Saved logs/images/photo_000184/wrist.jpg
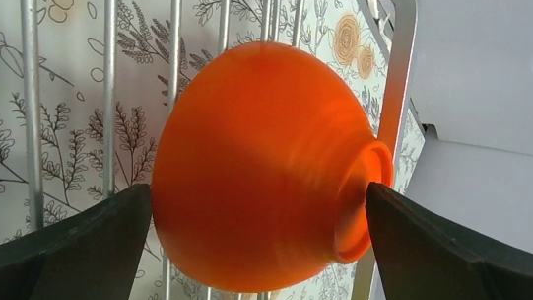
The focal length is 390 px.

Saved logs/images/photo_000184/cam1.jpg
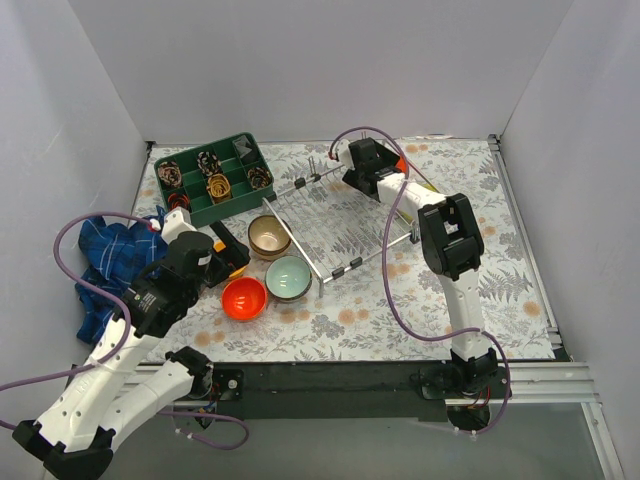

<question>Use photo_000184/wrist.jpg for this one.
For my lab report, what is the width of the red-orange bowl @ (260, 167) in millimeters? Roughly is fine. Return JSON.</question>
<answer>{"answer_mm": 79}</answer>
